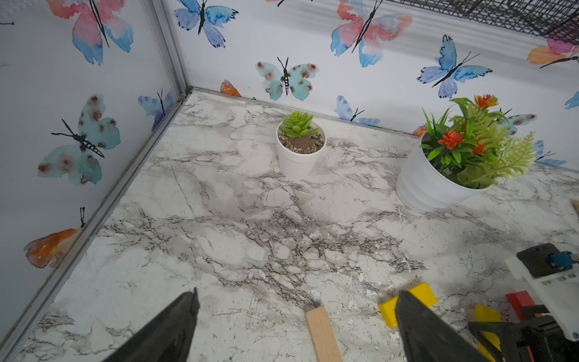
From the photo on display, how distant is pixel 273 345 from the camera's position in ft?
0.904

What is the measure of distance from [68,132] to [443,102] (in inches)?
29.87

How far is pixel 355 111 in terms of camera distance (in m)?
0.552

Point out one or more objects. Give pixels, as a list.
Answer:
- yellow bar [416,298]

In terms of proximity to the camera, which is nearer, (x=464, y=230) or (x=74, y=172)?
(x=74, y=172)

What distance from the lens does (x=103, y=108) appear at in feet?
1.221

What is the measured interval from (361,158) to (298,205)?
7.84 inches

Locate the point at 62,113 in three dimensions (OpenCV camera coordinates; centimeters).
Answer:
(-35.4, -10.3, 31.2)

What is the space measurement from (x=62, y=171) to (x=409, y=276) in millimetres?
595

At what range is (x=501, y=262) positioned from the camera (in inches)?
15.22

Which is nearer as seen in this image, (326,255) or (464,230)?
(326,255)

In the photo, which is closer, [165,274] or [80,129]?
[165,274]

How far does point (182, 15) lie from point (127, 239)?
0.441 m

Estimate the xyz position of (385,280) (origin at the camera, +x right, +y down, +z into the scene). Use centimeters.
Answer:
(15.6, 15.0, 34.0)

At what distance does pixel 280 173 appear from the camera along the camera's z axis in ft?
1.396

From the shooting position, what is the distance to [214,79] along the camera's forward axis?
537mm

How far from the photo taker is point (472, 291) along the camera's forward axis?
349 mm

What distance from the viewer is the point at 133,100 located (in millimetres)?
431
